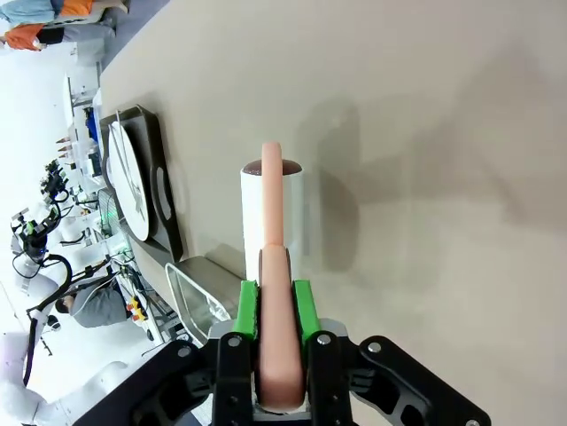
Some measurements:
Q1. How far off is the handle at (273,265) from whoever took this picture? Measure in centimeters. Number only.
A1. 15.4

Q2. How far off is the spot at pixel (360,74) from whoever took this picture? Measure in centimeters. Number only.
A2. 18.8

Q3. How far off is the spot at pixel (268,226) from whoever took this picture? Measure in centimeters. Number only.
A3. 17.0

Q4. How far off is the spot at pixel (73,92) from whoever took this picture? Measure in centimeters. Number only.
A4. 378.5

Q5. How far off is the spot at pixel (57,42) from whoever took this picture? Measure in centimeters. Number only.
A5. 274.3

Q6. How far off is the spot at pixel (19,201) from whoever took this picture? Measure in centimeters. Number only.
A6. 350.3

